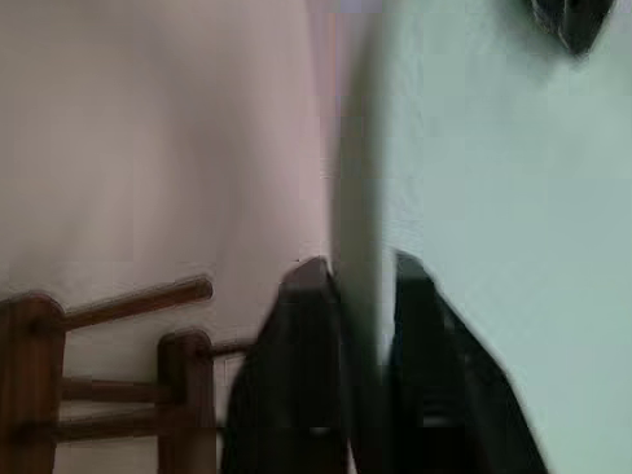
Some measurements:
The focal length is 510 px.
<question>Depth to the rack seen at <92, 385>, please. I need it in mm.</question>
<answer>About 214 mm.</answer>
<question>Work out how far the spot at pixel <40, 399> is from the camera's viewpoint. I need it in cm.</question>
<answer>Close to 18 cm.</answer>
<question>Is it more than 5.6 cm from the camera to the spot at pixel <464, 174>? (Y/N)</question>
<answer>Y</answer>
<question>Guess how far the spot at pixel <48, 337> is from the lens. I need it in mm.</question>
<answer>Its depth is about 185 mm.</answer>
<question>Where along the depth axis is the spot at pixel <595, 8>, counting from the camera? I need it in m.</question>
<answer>It's about 0.14 m away.</answer>
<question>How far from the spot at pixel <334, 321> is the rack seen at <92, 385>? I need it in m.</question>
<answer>Estimated: 0.18 m.</answer>
